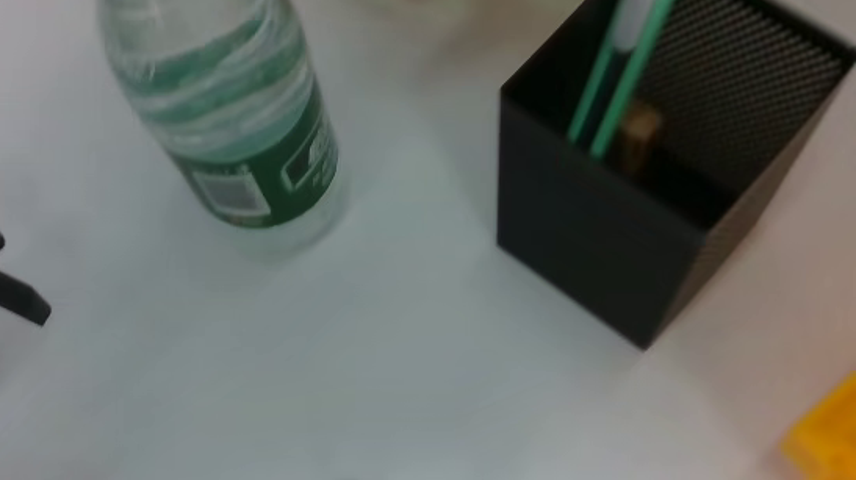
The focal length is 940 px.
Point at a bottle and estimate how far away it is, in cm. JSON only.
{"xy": [207, 55], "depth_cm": 27.0}
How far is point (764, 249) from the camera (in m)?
0.359
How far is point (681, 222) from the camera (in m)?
0.254
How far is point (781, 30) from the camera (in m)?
0.278
